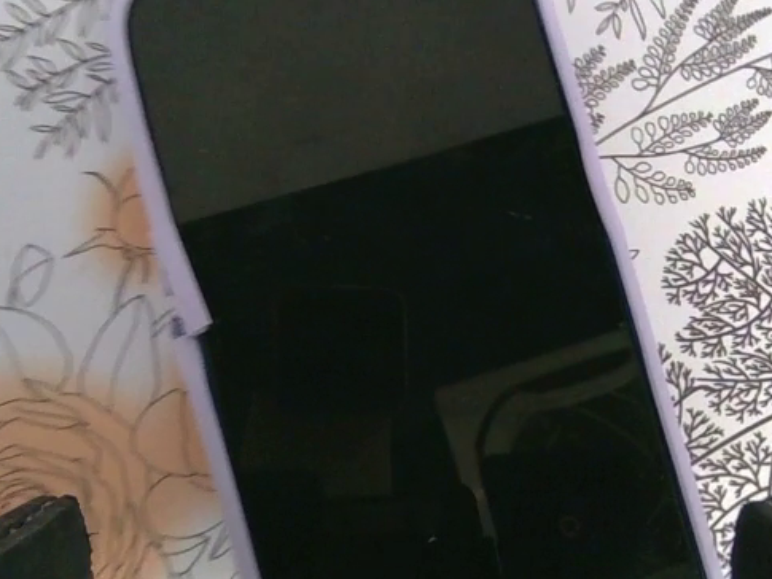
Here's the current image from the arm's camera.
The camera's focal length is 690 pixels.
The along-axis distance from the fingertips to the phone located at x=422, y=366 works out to 0.9 inches.
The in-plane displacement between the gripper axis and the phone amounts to 0.1 inches right and 0.5 inches up.
